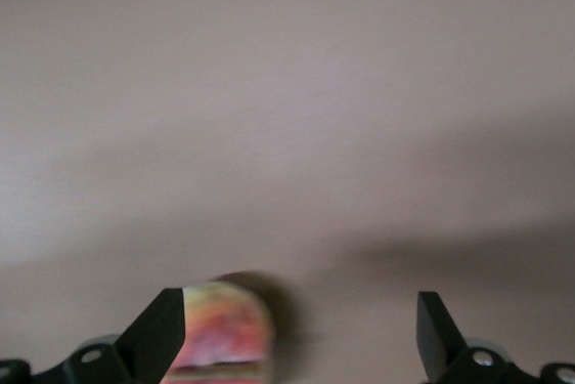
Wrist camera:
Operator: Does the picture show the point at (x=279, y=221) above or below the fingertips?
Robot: Above
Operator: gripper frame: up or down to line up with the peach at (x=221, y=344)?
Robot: Down
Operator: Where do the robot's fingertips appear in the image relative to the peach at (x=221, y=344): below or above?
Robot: Above
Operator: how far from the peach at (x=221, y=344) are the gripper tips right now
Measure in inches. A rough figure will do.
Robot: Roughly 3 in
